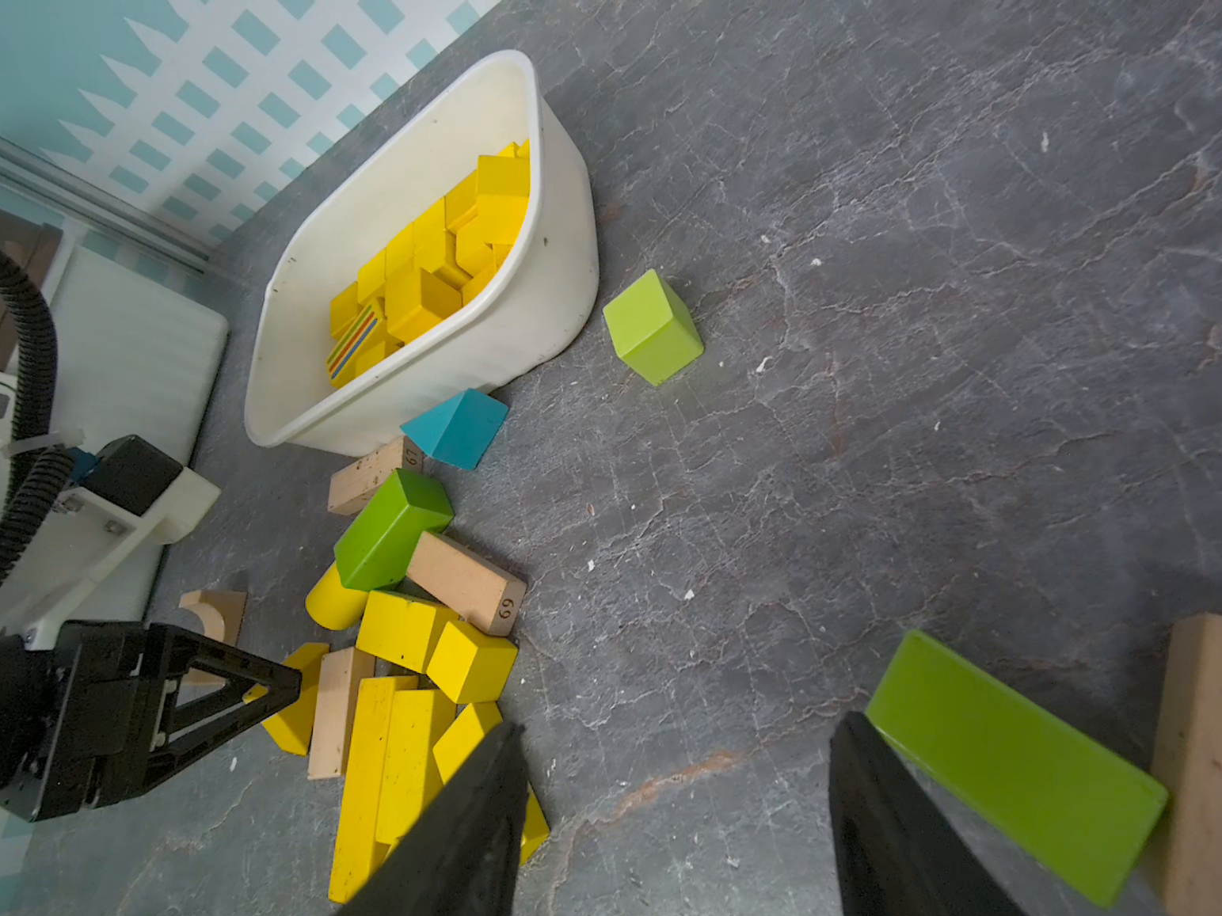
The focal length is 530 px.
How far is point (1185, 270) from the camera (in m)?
0.163
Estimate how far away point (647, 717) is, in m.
0.211
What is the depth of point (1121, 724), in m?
0.142
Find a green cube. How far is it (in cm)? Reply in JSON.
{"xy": [654, 334], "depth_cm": 22.5}
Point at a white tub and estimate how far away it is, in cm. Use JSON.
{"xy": [527, 314], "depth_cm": 25.7}
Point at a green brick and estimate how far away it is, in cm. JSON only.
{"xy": [1050, 786], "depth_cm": 12.4}
